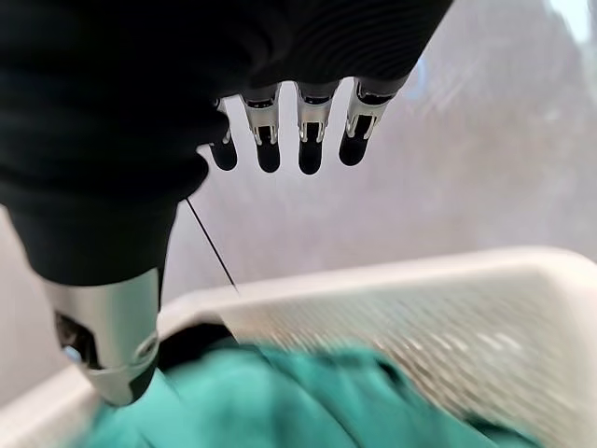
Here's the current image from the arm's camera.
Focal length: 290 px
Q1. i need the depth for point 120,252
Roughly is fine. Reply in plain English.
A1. It's roughly 61 mm from the lens.

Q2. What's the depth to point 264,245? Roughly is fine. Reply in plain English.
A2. Maybe 542 mm.

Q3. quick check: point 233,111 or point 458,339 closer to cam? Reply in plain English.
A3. It's point 458,339.

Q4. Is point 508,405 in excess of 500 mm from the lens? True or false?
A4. false

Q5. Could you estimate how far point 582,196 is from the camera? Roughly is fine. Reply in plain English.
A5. About 288 mm from the camera.

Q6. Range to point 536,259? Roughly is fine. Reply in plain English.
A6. 187 mm, roughly.

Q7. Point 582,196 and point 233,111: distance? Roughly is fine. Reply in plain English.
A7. It's about 446 mm.

